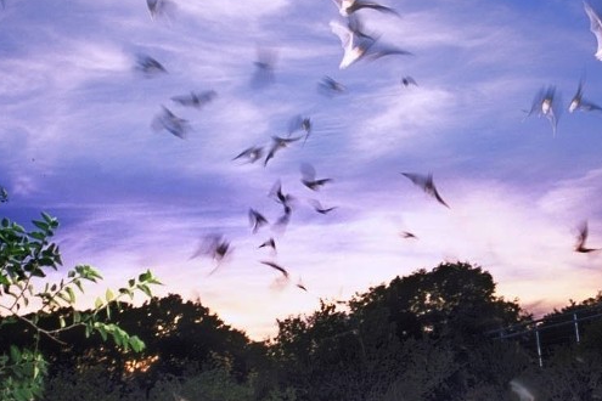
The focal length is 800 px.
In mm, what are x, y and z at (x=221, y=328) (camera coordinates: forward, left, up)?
(13183, 1218, -2052)

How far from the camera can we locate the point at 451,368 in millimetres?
11687

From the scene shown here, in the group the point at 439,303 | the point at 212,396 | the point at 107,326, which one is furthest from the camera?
the point at 439,303

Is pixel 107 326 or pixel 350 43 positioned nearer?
pixel 107 326

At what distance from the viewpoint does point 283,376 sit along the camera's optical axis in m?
11.9

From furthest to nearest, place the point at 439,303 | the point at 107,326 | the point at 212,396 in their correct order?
the point at 439,303 → the point at 212,396 → the point at 107,326

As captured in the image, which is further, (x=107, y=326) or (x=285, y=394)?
(x=285, y=394)

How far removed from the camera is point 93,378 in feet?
27.6

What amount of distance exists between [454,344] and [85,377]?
7124mm

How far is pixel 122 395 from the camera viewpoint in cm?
929

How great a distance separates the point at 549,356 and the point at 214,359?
608 centimetres

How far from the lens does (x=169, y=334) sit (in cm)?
1262

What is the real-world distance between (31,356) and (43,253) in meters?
0.56

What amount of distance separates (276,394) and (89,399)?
2116 millimetres

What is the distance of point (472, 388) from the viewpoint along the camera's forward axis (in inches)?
458

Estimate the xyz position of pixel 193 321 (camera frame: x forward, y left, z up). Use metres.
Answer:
(13.00, 1.63, -1.90)

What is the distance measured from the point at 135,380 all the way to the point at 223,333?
159 inches

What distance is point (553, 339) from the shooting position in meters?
15.3

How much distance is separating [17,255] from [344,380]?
769cm

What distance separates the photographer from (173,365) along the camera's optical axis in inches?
446

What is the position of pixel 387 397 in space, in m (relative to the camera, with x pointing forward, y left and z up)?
(10.78, -1.18, -2.66)

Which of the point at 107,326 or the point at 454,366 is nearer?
the point at 107,326

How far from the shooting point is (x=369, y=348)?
12138 mm
